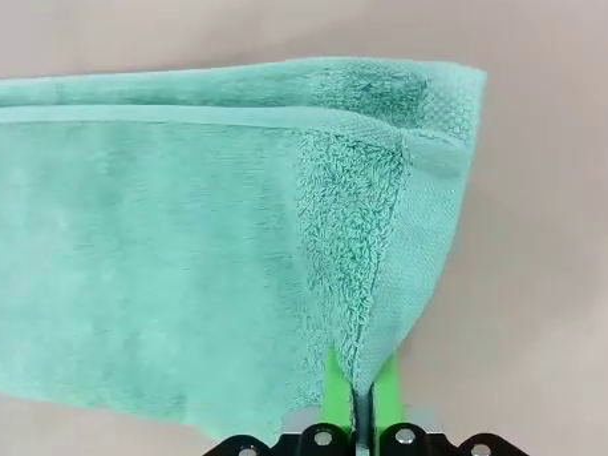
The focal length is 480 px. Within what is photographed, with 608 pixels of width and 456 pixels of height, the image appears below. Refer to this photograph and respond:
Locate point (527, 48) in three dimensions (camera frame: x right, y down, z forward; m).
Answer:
(0.113, -0.093, 0.216)

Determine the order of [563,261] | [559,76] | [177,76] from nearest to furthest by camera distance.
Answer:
[177,76] < [559,76] < [563,261]

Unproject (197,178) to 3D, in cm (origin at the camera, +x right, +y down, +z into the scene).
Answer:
(-4.6, -2.1, 20.1)

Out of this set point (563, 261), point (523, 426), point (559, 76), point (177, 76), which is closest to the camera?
point (177, 76)

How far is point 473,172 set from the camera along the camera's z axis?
0.231m

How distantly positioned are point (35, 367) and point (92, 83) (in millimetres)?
154

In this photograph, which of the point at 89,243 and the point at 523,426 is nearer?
the point at 89,243

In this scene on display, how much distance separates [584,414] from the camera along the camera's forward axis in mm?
267

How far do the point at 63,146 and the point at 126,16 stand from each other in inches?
2.79

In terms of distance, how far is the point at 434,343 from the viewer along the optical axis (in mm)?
252

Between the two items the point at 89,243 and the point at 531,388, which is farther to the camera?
the point at 531,388

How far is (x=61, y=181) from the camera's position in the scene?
0.206 meters

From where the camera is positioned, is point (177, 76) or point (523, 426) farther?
point (523, 426)

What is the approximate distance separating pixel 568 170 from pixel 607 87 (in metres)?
0.054

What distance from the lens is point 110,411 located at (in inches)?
10.19

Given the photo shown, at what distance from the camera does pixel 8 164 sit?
0.671ft

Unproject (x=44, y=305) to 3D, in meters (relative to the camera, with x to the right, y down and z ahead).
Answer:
(-0.134, 0.038, 0.222)

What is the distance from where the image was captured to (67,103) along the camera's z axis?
0.200 meters

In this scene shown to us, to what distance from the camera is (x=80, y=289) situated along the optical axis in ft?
0.717

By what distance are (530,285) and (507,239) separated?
31 millimetres

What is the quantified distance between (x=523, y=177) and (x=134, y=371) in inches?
8.83

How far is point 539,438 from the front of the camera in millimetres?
270

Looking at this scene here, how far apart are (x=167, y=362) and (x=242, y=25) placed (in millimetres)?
166
